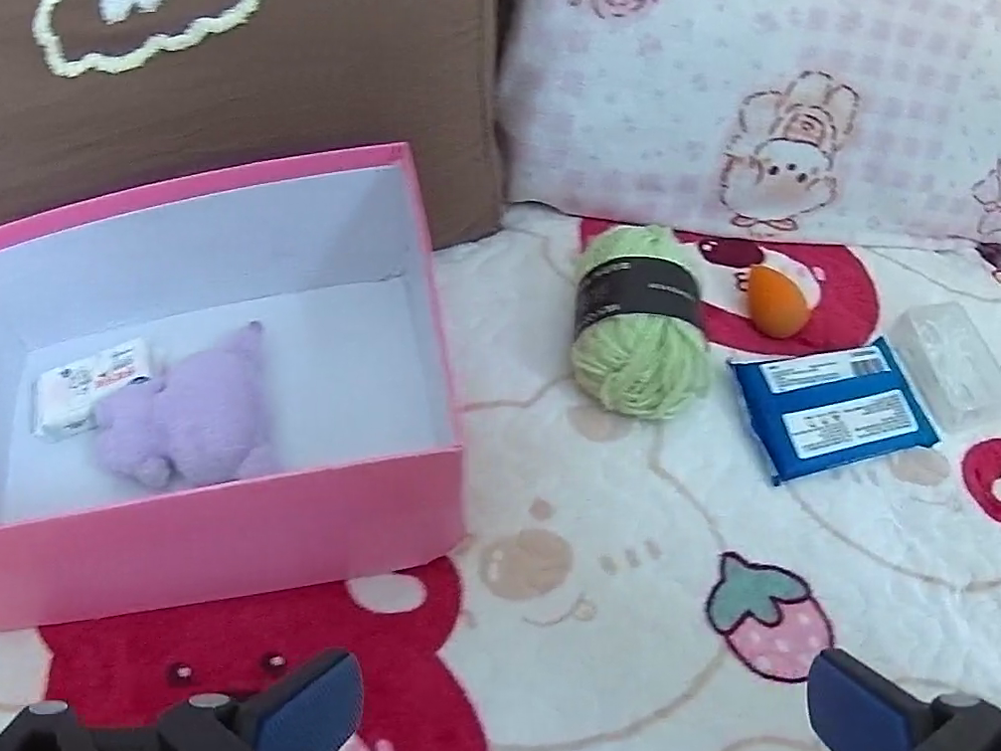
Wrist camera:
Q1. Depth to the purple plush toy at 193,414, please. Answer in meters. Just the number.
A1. 0.352

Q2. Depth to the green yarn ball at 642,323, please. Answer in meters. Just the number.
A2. 0.388

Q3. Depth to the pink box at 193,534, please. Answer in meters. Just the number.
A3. 0.282

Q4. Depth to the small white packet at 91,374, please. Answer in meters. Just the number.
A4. 0.371

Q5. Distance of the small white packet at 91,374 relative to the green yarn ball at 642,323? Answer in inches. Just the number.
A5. 12.8

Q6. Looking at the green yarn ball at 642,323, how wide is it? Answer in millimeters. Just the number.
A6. 70

